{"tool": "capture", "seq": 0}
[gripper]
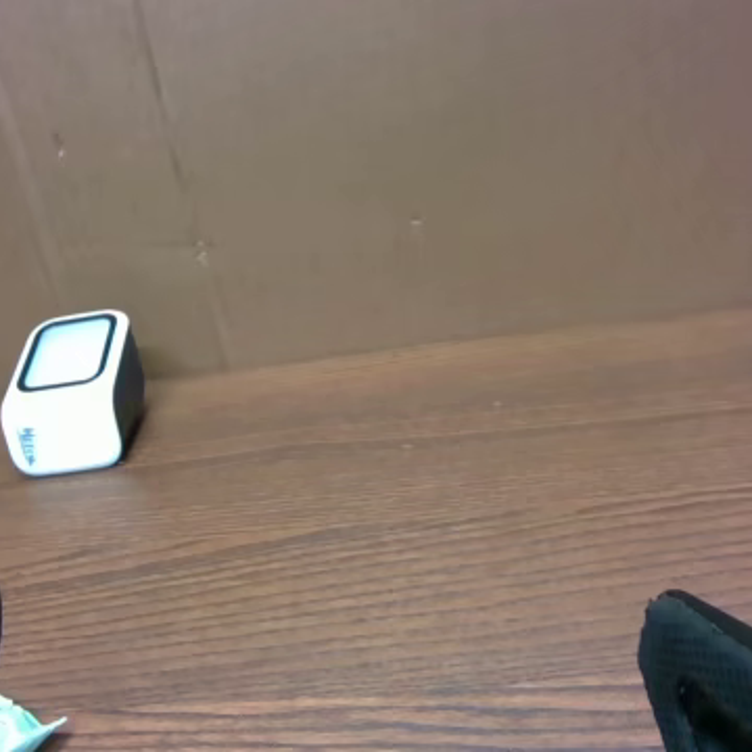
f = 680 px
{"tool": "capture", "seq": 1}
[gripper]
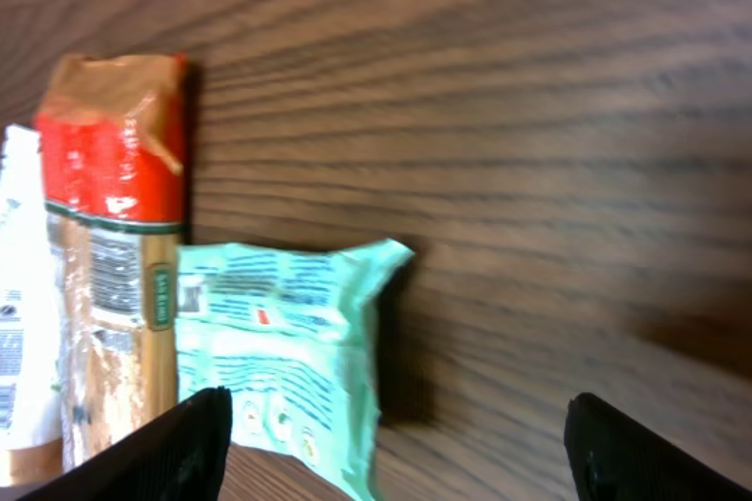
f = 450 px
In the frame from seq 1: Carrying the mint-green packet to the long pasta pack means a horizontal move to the left in the frame.
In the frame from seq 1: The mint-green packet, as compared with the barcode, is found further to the right in the image.
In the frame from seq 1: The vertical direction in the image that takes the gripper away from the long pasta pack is down.
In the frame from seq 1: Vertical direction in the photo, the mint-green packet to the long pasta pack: up.
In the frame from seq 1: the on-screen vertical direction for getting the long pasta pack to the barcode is down
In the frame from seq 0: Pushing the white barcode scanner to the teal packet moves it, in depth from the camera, closer
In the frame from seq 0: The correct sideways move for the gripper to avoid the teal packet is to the right.
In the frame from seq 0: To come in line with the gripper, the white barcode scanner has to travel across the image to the right.
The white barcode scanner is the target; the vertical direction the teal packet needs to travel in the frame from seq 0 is up.
